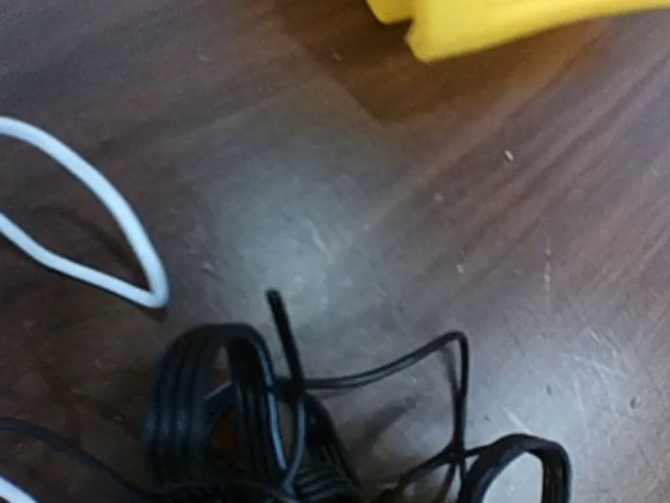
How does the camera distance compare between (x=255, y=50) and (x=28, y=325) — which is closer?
(x=28, y=325)

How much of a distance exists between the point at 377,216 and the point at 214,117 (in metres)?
0.05

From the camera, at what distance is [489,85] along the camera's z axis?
5.29 inches

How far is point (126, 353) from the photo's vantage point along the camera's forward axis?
4.06 inches

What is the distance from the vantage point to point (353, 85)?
126 mm

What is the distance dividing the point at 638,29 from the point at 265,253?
15.8 centimetres

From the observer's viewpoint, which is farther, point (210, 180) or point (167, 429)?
point (210, 180)

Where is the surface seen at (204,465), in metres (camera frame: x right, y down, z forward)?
(-0.022, 0.034, 0.076)

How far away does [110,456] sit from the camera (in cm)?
9.8

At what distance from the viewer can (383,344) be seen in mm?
114

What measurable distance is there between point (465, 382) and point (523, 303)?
26 millimetres

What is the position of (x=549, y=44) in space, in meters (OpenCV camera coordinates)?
(0.066, -0.066, 0.143)

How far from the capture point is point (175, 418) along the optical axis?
78mm

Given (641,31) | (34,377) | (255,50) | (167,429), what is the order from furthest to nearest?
(641,31)
(255,50)
(34,377)
(167,429)

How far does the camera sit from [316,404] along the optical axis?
0.11 metres

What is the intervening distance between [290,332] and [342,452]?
0.094 feet

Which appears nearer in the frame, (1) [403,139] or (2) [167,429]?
(2) [167,429]

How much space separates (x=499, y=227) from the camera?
0.12 m

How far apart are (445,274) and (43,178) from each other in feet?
0.33

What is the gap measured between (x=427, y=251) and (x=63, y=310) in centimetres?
8.5

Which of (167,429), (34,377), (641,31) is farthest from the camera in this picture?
(641,31)

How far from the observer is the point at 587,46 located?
0.15 metres

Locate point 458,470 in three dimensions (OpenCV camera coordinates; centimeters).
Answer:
(2.8, 5.1, 11.0)
